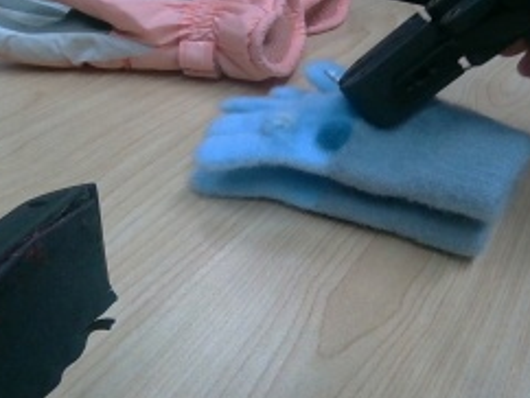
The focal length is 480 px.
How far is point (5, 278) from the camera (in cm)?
6.2
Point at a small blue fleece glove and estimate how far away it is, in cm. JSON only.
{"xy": [415, 180], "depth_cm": 16.9}
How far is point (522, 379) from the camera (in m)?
0.140
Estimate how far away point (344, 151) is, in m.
0.176
